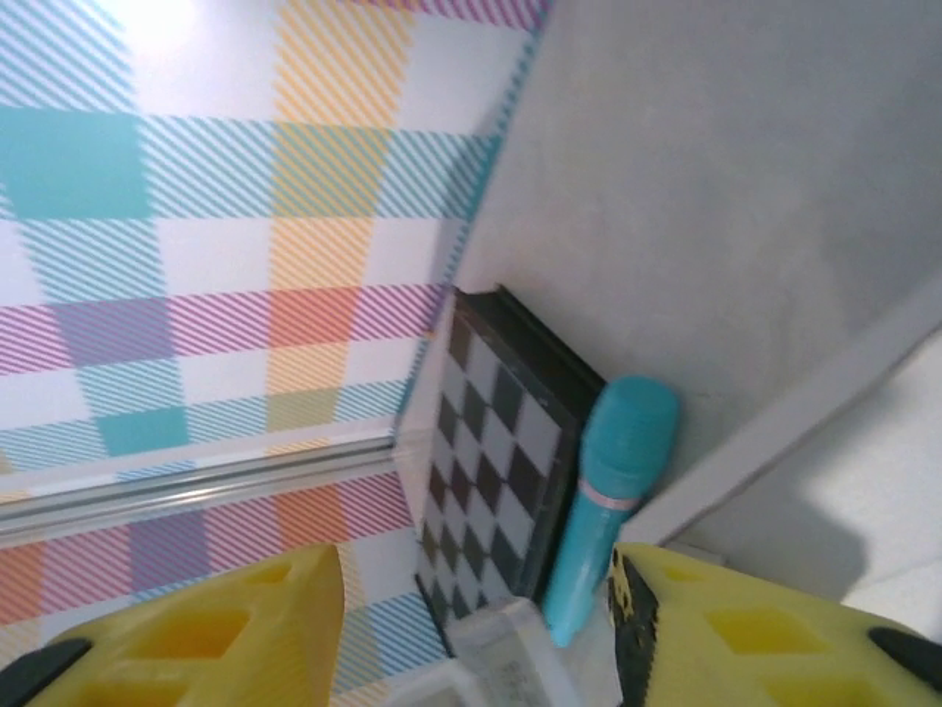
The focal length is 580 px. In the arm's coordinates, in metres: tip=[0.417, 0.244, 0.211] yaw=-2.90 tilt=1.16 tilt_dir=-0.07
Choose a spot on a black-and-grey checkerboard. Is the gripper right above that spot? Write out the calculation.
Black-and-grey checkerboard: pixel (502, 477)
Spot straight below the gripper: right of the picture
Offset right in the picture ≈ -0.276 m
Offset up in the picture ≈ -0.110 m
Picture right, in the arm's axes = (cos(yaw), sin(yaw)) = (cos(-2.90), sin(-2.90)) = (-0.971, -0.239)
Picture up, in the arm's axes = (-sin(yaw), cos(yaw)) = (0.239, -0.971)
Move = offset right × picture right + offset up × picture up = -0.276 × (-0.971, -0.239) + (-0.110) × (0.239, -0.971) = (0.242, 0.173) m
Target = tip + move = (0.417, 0.244) + (0.242, 0.173) = (0.659, 0.417) m
Distance to move = √(0.242² + 0.173²) = 0.297 m
Lined up (within 0.02 m)? 0.297 ≥ 0.02, so no
